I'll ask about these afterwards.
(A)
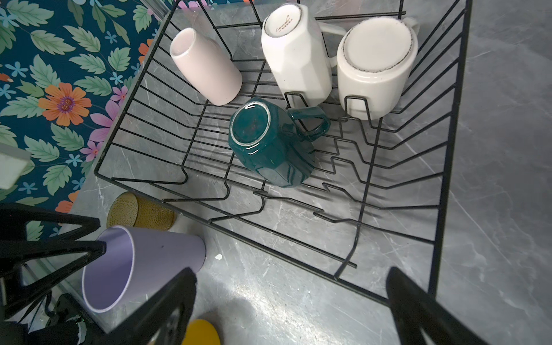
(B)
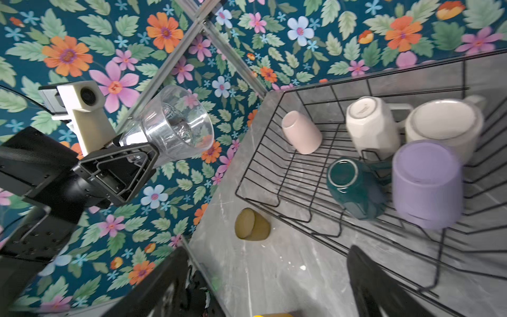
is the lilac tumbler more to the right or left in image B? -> right
